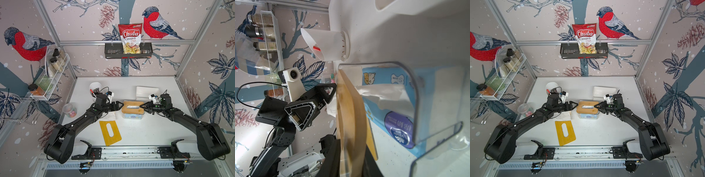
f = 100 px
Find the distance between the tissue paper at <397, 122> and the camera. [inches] 5.4 inches
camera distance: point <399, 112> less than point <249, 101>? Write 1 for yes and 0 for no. 1
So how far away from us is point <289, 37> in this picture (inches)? 25.4 inches
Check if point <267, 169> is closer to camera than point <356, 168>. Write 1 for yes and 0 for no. 0
